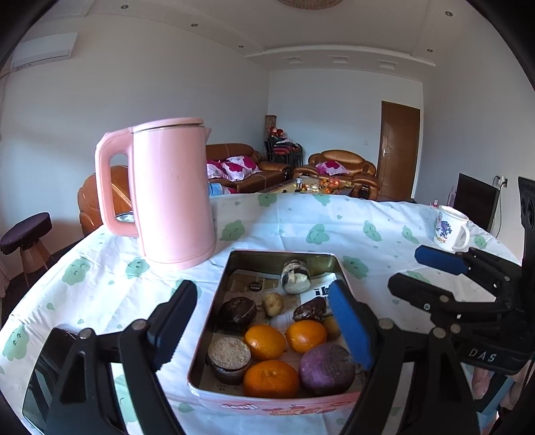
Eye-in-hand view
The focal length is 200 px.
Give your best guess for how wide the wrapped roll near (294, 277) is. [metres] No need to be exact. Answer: 0.04 metres
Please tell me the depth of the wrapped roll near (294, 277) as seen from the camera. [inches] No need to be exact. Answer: 10 inches
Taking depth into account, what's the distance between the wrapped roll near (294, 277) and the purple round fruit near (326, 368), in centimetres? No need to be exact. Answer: 13 centimetres
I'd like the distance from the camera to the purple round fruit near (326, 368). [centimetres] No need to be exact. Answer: 12 centimetres
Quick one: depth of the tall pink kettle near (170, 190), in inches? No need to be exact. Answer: 10 inches
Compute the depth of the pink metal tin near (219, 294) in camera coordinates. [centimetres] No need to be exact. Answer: 21 centimetres
